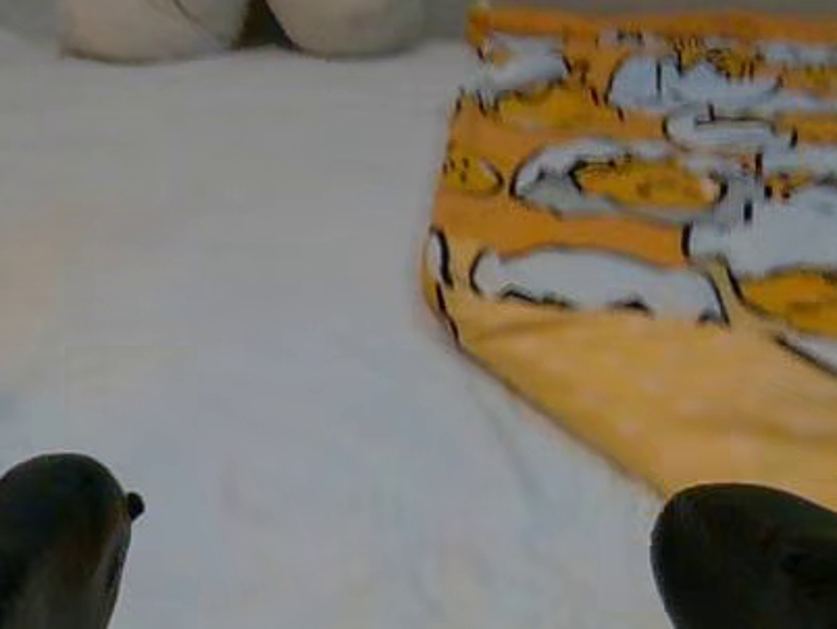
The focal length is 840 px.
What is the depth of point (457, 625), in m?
0.293
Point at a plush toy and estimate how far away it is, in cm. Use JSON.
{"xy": [167, 3], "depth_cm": 103.7}
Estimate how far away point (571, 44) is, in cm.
102.6
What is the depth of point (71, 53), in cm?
109.9
